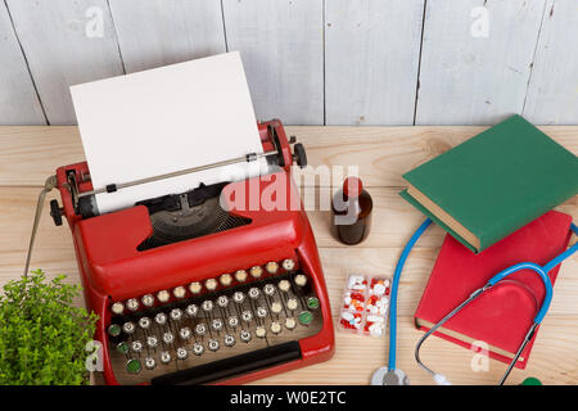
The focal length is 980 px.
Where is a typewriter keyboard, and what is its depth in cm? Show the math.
Pixel: (211, 321)
Opposite edges: (111, 347), (314, 293)
Size in pixels = √((314 − 111)² + (347 − 293)²) = 210 px
True size ≈ 24.1 cm
Distance = focal length × true size / size in pixels = 980 × 24.1 / 210 = 112.5 cm
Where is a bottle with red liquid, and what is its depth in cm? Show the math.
Pixel: (352, 212)
Opposite edges: (350, 244), (353, 177)
Size in pixels = √((353 − 350)² + (244 − 177)²) = 67 px
True size ≈ 8.0 cm
Distance = focal length × true size / size in pixels = 980 × 8.0 / 67 = 117.0 cm
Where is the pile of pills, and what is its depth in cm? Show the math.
Pixel: (365, 305)
Opposite edges: (359, 333), (373, 276)
Size in pixels = √((373 − 359)² + (333 − 276)²) = 59 px
True size ≈ 6.8 cm
Distance = focal length × true size / size in pixels = 980 × 6.8 / 59 = 112.9 cm
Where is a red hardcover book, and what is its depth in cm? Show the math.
Pixel: (500, 299)
Opposite edges: (438, 335), (570, 220)
Size in pixels = √((570 − 438)² + (335 − 220)²) = 175 px
True size ≈ 20.2 cm
Distance = focal length × true size / size in pixels = 980 × 20.2 / 175 = 113.1 cm
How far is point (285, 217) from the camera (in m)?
1.104
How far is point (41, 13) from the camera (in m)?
1.201
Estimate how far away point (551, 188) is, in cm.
115.6
